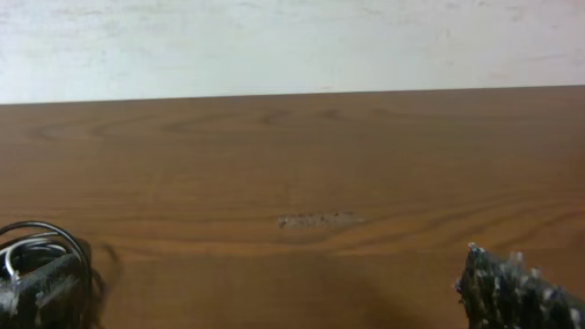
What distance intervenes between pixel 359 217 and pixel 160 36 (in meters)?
0.396

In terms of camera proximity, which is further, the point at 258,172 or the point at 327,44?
the point at 327,44

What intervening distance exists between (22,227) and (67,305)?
0.335 meters

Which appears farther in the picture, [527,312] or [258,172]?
[258,172]

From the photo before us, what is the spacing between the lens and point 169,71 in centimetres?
57.1

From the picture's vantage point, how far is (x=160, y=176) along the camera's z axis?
1.358ft

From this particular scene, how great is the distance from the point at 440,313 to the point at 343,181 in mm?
166

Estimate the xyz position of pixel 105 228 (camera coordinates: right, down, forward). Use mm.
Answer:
(-176, 61, 343)

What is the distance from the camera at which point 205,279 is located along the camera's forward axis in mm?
297

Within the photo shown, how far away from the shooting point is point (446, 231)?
347 millimetres

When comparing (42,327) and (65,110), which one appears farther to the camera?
(65,110)

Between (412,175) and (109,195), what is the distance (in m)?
0.327

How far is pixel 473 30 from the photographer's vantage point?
56.9cm

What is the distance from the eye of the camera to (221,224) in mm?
351

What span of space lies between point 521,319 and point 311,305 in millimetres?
220

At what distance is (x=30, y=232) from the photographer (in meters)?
0.336

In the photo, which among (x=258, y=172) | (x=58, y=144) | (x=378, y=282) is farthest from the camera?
(x=58, y=144)

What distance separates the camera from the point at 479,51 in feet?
1.927

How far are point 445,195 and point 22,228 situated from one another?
1.364 ft

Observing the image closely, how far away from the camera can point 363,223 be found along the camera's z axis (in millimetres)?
354

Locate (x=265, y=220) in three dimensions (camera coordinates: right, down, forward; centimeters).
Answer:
(-2.6, 5.3, 35.5)

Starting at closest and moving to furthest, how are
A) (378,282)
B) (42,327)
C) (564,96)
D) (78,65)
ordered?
(42,327)
(378,282)
(78,65)
(564,96)

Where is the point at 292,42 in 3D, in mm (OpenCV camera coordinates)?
(-1, -182, 559)
